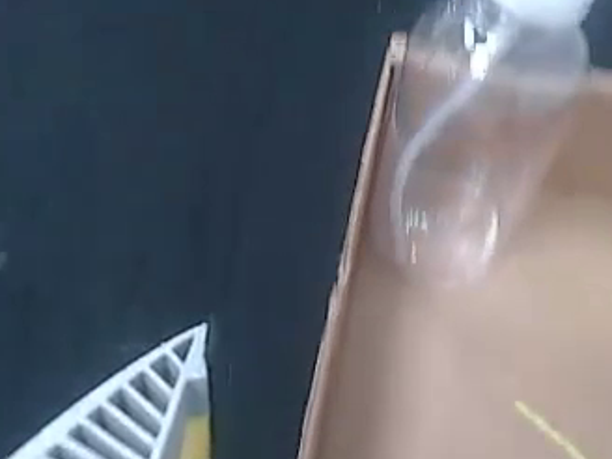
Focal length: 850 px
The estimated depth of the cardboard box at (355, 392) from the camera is 9.3 inches.
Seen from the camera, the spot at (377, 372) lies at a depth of 9.4 inches.
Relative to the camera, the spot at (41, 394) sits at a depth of 9.4 inches.
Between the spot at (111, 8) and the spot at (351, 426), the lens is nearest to the spot at (351, 426).
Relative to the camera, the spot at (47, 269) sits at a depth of 10.1 inches.
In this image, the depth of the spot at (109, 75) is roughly 11.5 inches.
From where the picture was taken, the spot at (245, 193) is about 10.6 inches away.
